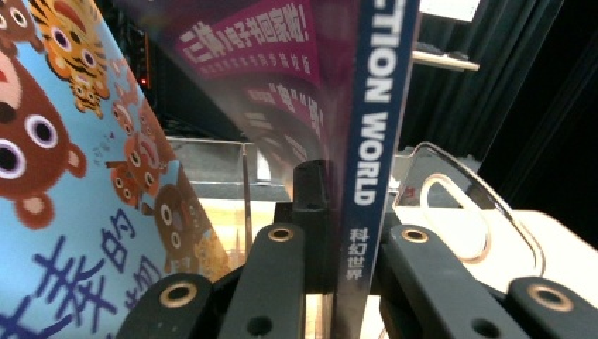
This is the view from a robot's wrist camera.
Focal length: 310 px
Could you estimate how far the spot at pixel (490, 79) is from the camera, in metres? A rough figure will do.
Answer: 2.17
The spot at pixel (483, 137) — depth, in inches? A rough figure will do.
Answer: 94
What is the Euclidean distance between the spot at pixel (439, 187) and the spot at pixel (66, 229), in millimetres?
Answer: 244
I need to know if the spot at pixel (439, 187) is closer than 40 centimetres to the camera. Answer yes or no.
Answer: Yes.
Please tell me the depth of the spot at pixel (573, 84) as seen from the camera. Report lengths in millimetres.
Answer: 1119
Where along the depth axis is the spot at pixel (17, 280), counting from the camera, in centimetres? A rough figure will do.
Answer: 8
